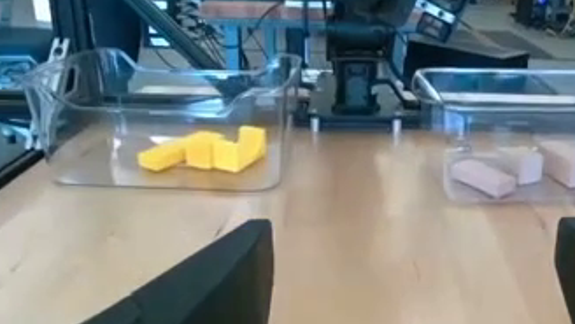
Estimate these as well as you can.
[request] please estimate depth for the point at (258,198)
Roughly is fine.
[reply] Depth: 549mm.
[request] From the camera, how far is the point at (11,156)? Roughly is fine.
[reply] About 642mm from the camera.
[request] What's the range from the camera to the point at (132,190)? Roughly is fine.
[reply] Somewhere near 571mm.
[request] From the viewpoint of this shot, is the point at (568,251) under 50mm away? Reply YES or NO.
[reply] NO
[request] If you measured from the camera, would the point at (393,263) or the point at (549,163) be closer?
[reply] That would be the point at (393,263).
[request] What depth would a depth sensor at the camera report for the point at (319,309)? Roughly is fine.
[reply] About 387mm from the camera.
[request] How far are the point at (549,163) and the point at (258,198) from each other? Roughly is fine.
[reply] Close to 302mm.
